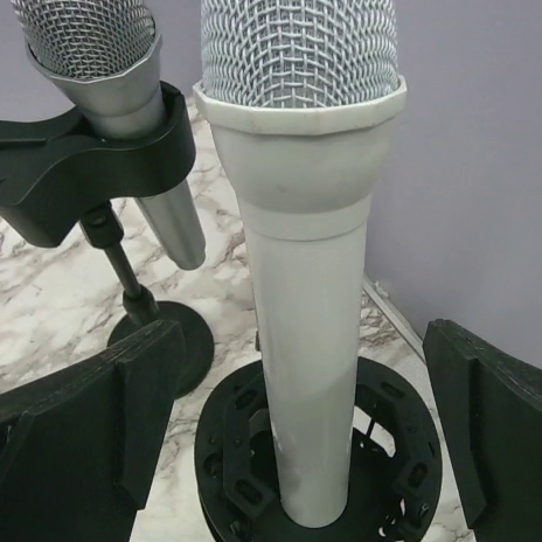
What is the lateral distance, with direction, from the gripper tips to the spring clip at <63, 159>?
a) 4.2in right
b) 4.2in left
b
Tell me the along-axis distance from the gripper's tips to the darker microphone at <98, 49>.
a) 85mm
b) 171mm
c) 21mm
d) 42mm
a
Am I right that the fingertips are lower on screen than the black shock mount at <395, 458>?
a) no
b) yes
a
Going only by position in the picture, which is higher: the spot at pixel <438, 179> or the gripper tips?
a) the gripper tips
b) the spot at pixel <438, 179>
b
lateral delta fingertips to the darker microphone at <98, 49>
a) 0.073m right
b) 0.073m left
b
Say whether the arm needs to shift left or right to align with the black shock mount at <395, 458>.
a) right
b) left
a
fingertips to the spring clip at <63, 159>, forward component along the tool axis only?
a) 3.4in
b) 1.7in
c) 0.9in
a
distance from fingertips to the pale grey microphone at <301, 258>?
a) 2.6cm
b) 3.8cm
b
